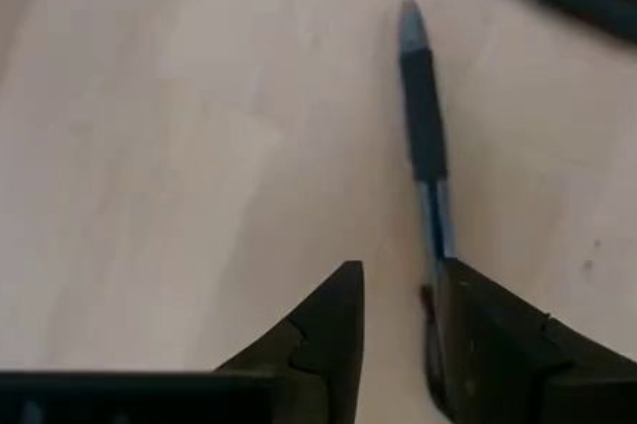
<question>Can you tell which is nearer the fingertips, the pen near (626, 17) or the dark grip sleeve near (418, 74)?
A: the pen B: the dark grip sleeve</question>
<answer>B</answer>
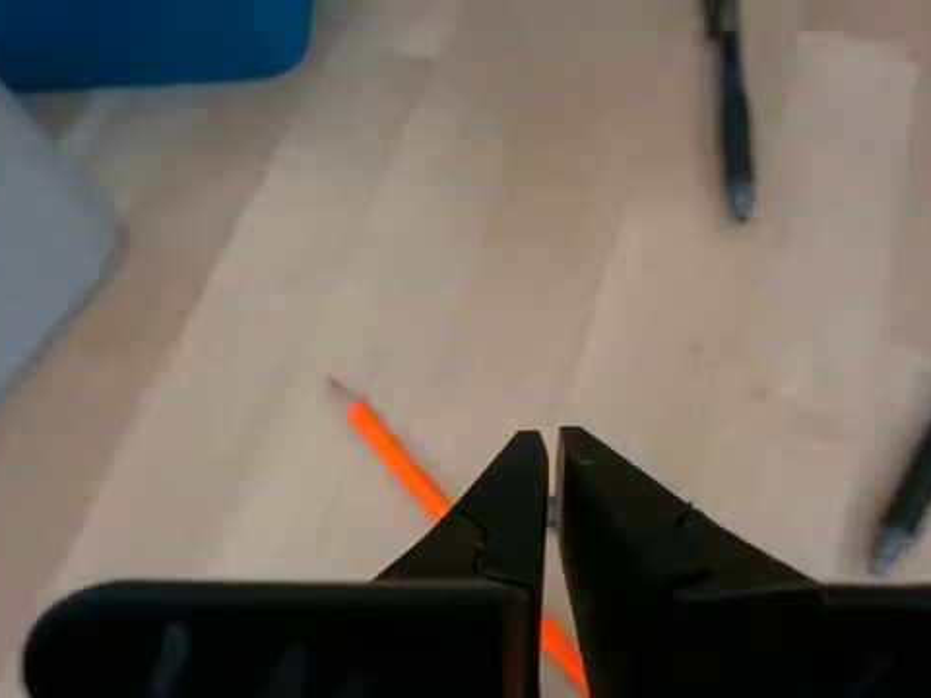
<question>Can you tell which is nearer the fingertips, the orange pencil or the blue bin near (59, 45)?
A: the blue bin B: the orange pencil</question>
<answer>B</answer>
